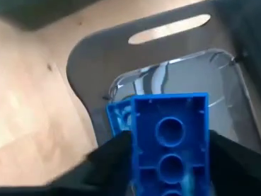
For the surface at [88, 143] versus the blue brick at [169, 156], the deeper object is the surface at [88, 143].
Looking at the surface at [84, 84] and the surface at [39, 58], what sits nearer the lens is the surface at [84, 84].
Between the surface at [86, 95] and the surface at [73, 96], the greater distance from the camera belongs to the surface at [73, 96].
The camera is separated from the surface at [5, 181] by 22 centimeters.
The surface at [38, 136] has a depth from the camera of 22 centimeters.
